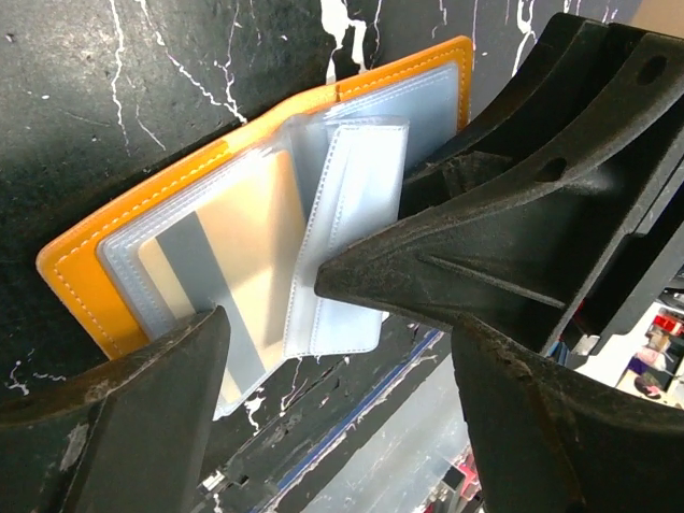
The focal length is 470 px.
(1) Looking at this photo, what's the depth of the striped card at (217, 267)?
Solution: 5.5 in.
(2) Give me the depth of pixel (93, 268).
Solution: 4.5 in.
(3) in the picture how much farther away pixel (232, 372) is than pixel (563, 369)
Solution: 2.8 in.
